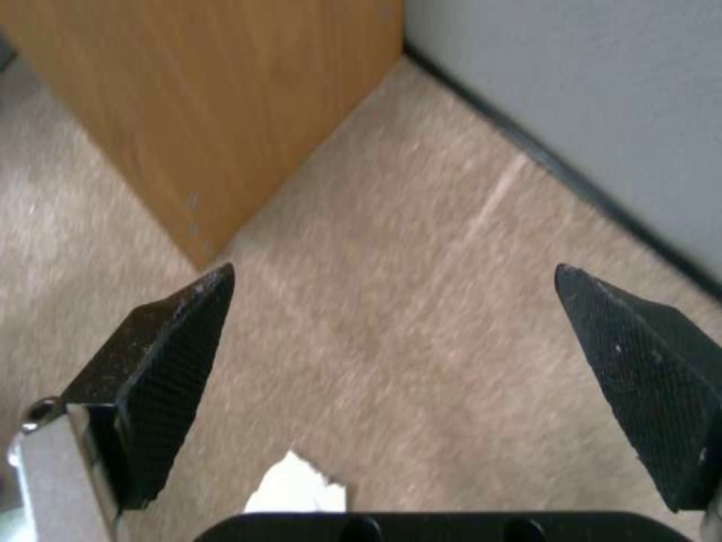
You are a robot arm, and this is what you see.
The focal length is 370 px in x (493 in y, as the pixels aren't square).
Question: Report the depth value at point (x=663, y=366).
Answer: Looks like 3 in.

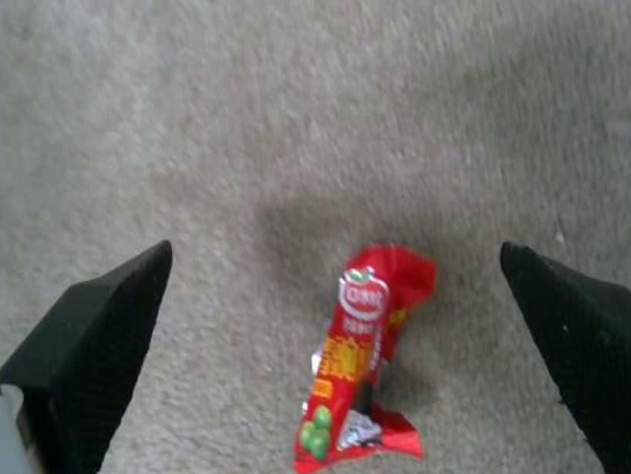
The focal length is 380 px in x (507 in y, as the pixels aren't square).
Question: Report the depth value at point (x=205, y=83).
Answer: Looks like 8 in.

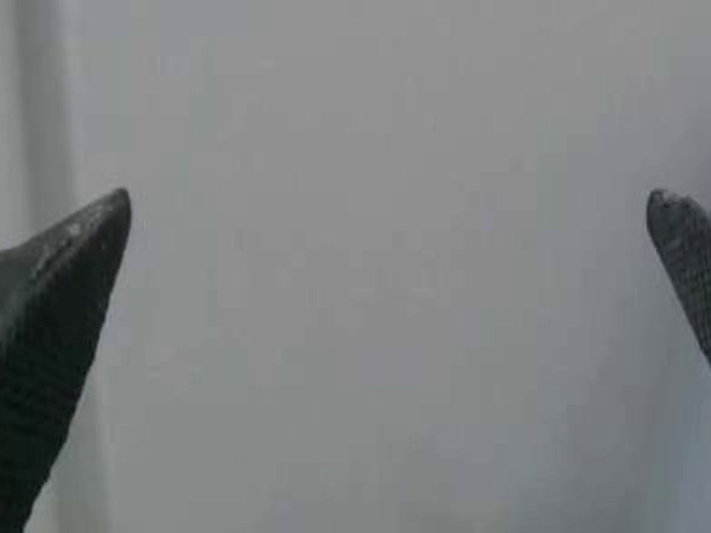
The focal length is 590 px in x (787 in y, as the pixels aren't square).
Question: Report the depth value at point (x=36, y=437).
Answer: Looks like 3 in.

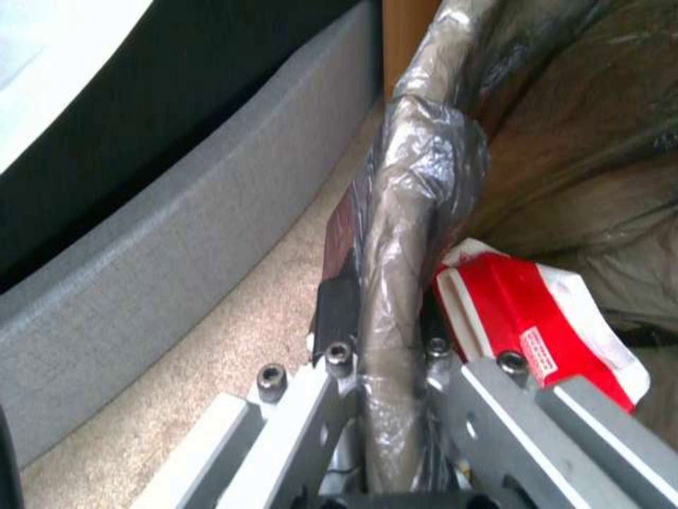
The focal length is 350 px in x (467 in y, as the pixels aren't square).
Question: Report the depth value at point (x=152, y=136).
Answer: Looks like 14 in.

